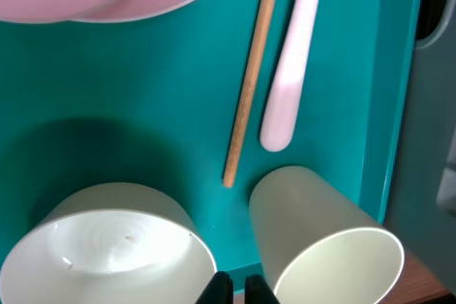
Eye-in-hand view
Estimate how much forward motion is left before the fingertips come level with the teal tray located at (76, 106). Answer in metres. 0.100
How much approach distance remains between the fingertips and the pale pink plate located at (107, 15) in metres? 0.081
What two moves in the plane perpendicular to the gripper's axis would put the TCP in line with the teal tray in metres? left 0.089, up 0.031
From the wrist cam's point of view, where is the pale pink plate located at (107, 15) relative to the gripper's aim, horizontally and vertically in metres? left 0.056, up 0.075
